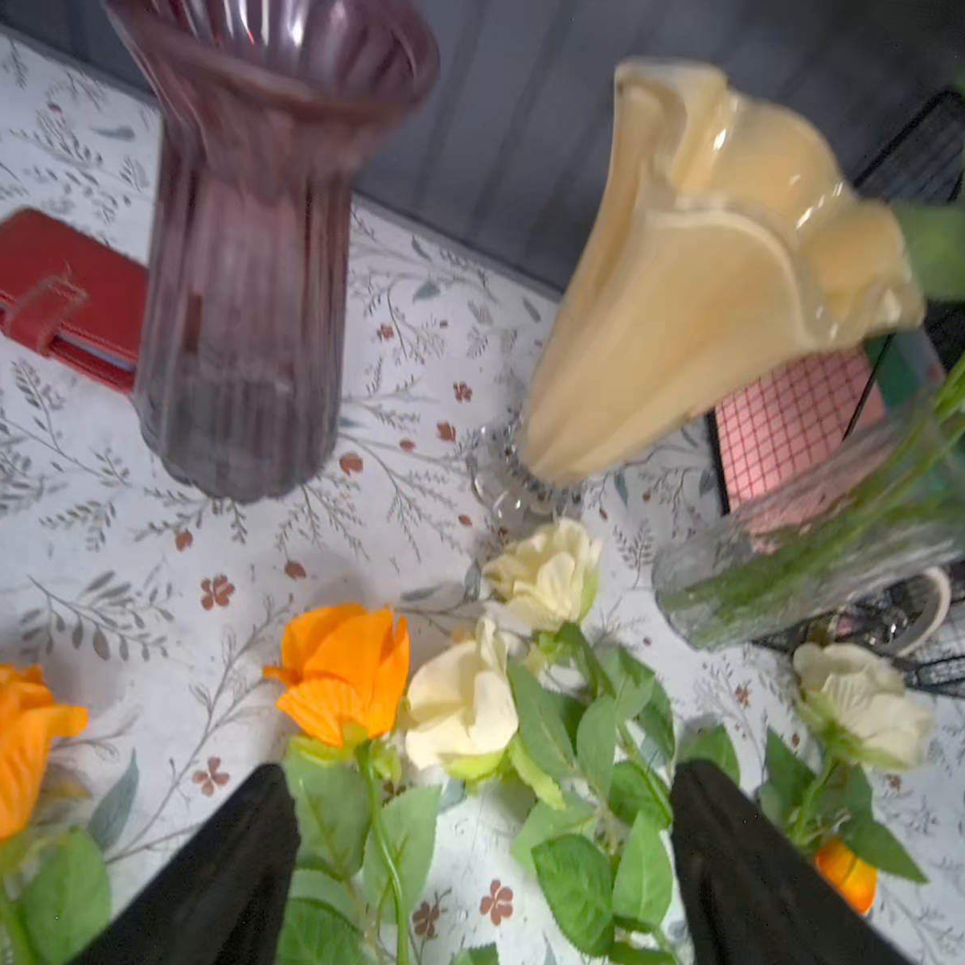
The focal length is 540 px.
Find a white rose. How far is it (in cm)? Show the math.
Location: (851, 681)
Edges: (842, 729), (890, 665)
Apparent span = √((890 − 842)² + (729 − 665)²) = 80 px
Actual span ≈ 5.3 cm
Distance from the camera = focal length × actual span ÷ apparent span = 540 × 5.3 ÷ 80 = 35.8 cm
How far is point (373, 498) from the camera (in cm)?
33.1
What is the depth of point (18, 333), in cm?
27.4
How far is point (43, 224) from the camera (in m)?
0.306
